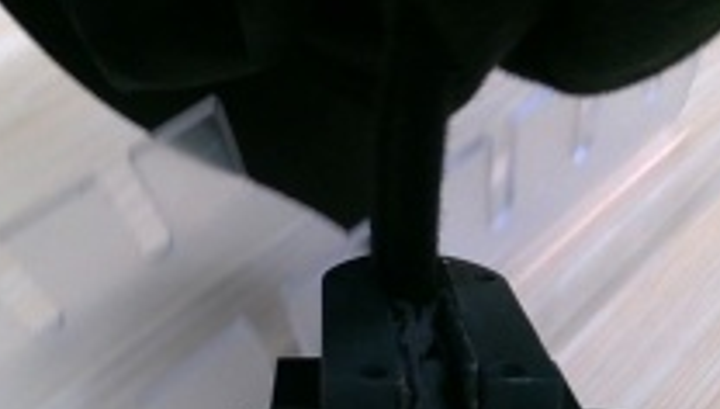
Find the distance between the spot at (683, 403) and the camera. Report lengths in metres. About 0.215m.
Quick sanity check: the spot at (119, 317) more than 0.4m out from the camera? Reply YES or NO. NO.
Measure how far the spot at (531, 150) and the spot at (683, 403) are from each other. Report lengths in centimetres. About 8.6cm.
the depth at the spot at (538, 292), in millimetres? About 244mm.
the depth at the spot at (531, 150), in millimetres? About 214mm.
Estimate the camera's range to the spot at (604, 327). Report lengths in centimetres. About 23.4cm.
